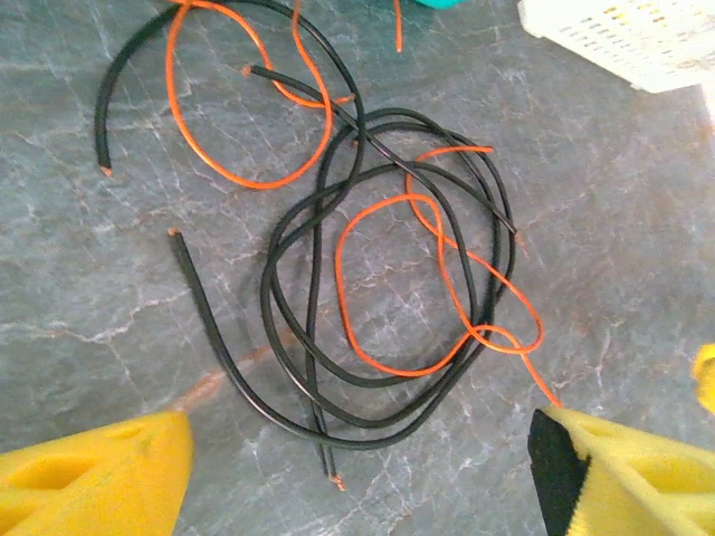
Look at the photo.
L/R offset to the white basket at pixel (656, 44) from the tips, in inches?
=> Right: 7.9 in.
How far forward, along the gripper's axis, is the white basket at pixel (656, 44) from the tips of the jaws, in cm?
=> 26.8 cm.
